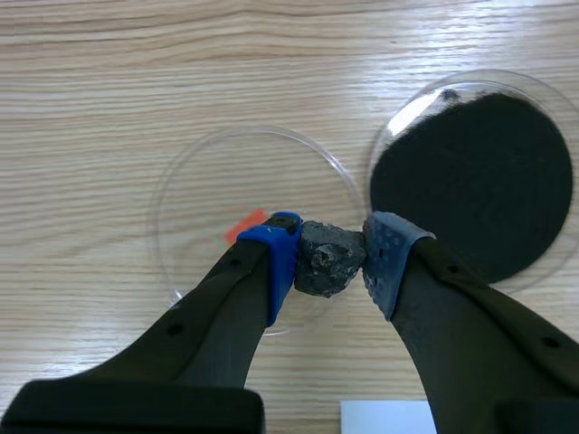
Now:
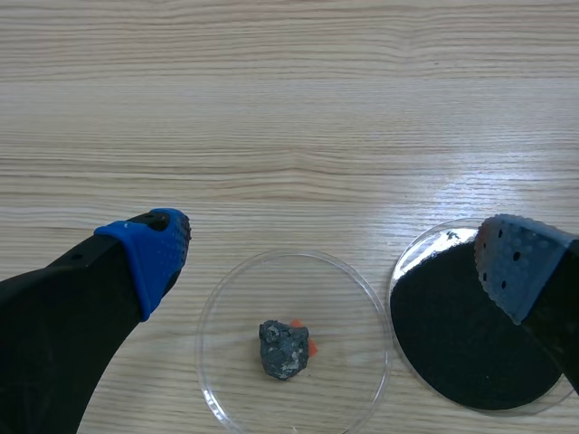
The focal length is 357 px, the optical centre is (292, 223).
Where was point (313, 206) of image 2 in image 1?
[273, 66]
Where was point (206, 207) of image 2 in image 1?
[137, 78]
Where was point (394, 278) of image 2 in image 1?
[376, 153]
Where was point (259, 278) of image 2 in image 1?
[215, 164]
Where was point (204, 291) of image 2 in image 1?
[154, 186]
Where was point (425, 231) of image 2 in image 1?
[417, 89]
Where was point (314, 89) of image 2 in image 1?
out of view
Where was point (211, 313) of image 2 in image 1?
[165, 210]
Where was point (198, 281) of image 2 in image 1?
[144, 175]
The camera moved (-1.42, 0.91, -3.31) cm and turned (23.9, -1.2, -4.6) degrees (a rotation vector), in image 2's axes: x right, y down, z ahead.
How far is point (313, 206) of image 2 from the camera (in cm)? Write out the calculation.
Same point in image 1: (273, 66)
Lens distortion: small
Corrected for the turn = (273, 66) rotated by (-23.9, 1.2, 4.6) degrees = (288, 223)
Disparity in x = 288 - 313 = -25 px
Pixels from centre = 288 - 292 = -4 px
Depth = (focal length × move right - pixels from centre × move ahead) / disparity = (357 × (-1.42) - (-4) × (-3.31)) / (-25) = (-506.94 - 13.24) / (-25) = -520.18 / (-25) = 20.8 cm
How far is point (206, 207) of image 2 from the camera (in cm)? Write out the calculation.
Same point in image 1: (137, 78)
Lens distortion: small
Corrected for the turn = (137, 78) rotated by (-23.9, 1.2, 4.6) degrees = (163, 224)
Disparity in x = 163 - 206 = -43 px
Pixels from centre = 163 - 292 = -129 px
Depth = (focal length × move right - pixels from centre × move ahead) / disparity = (357 × (-1.42) - (-129) × (-3.31)) / (-43) = (-506.94 - 426.99) / (-43) = -933.93 / (-43) = 21.7 cm
